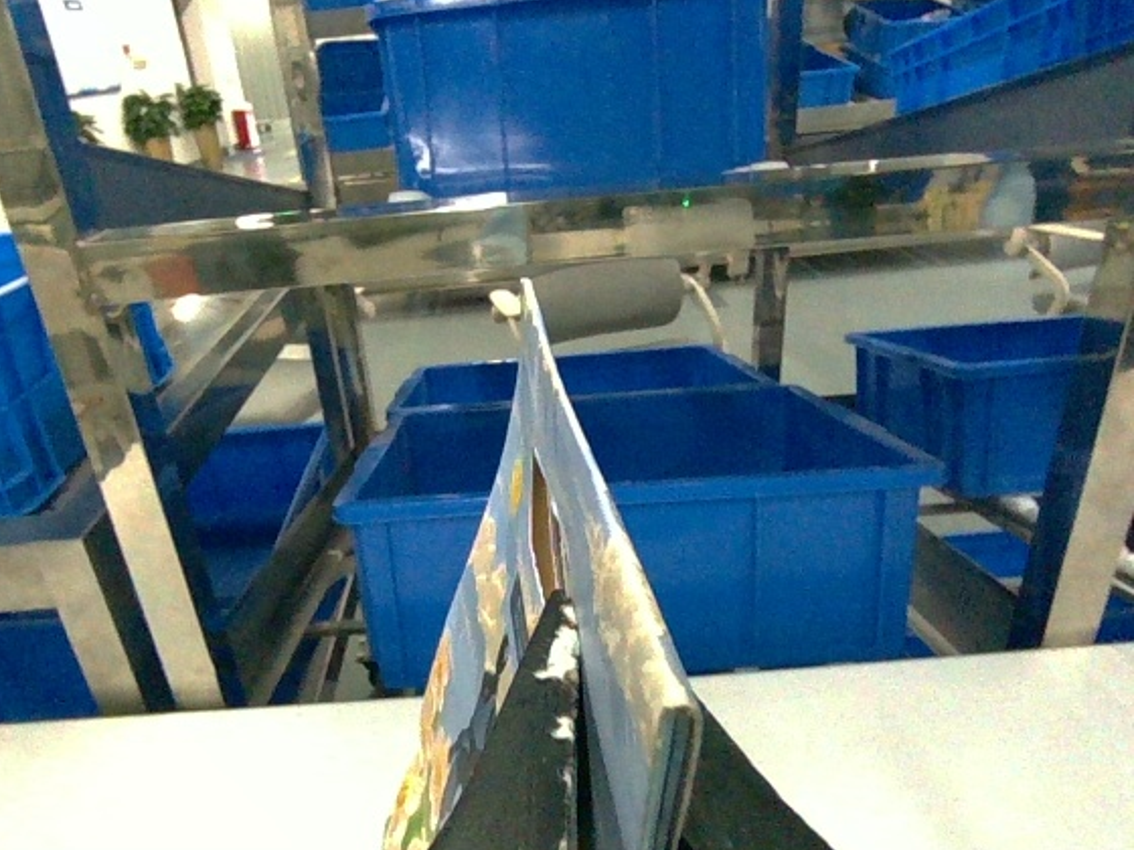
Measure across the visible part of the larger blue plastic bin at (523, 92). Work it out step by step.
Actual size: about 32.2 cm
Edges: (390, 104), (766, 71)
Size in the image = sqrt((766 - 390)^2 + (104 - 71)^2) = 377 px
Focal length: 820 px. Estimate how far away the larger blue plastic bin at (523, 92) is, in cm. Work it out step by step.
Depth = focal length * actual size / size in the image = 820 * 32.2 / 377 = 70.0 cm
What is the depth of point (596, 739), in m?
0.080
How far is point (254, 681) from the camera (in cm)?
74.5
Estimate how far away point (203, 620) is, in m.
0.595
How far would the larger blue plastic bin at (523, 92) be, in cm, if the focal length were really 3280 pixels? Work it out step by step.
Depth = focal length * actual size / size in the image = 3280 * 32.2 / 377 = 280.1 cm
